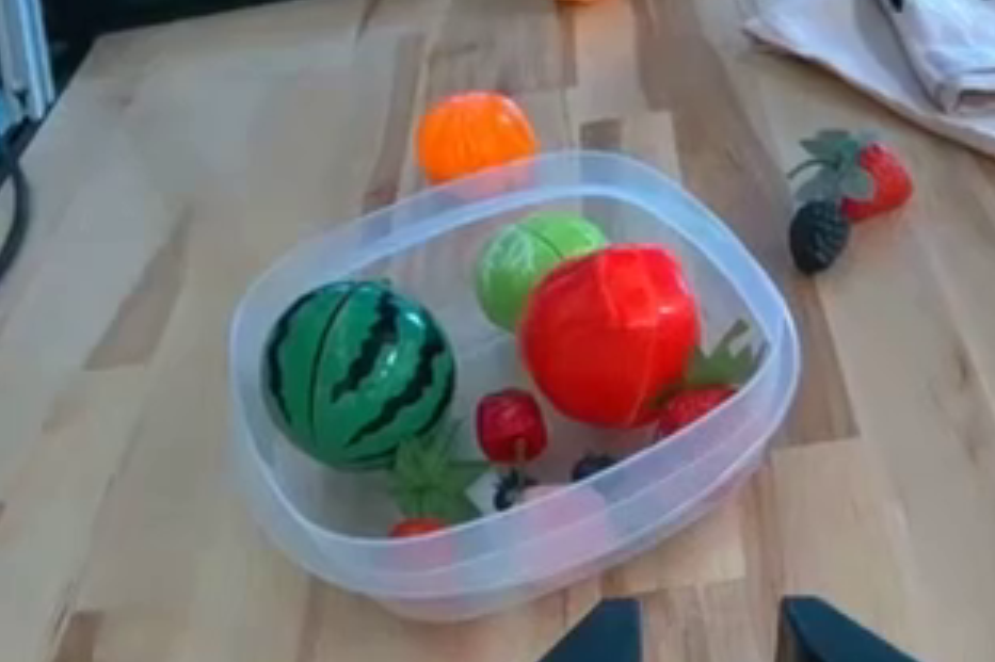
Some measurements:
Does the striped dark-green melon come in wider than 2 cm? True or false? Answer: True
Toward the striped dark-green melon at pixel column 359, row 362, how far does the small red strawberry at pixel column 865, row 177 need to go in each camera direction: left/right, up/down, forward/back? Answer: 16.8 cm to the left, 7.9 cm down, 8.9 cm back
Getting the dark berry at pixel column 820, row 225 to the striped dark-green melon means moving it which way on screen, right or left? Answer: Left
